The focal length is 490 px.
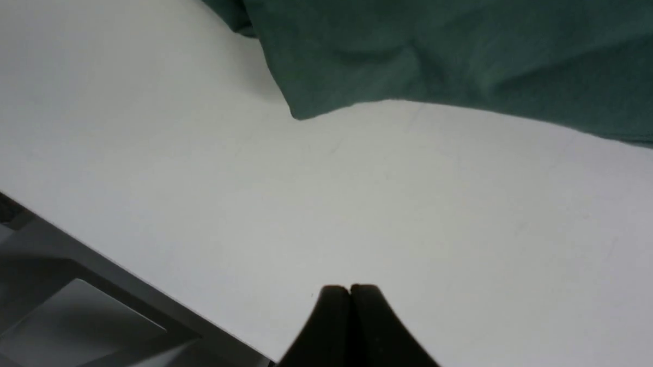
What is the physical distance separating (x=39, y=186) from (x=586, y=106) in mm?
275

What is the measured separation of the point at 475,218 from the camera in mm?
234

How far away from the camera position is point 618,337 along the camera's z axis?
236 mm

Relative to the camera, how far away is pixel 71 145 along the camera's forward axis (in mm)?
263

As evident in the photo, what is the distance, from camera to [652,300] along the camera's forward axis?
229 millimetres

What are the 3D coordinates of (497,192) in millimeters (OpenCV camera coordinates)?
(80, 4, 229)

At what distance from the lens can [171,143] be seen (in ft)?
0.827

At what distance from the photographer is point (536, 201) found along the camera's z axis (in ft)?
0.745

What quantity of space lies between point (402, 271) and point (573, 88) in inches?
4.47

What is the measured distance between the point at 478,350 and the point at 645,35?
162 mm

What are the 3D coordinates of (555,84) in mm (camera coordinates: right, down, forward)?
(95, -41, 206)

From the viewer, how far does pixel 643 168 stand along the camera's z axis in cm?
21.6

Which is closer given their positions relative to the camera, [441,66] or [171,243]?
[441,66]

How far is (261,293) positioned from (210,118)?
0.096 m

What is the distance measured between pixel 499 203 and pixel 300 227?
3.83 inches

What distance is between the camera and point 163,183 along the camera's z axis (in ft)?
0.848

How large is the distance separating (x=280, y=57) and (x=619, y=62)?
13.9 centimetres

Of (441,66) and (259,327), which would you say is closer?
(441,66)

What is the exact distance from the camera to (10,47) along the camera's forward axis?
0.836 feet

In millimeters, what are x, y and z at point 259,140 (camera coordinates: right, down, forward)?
(-33, -21, 244)
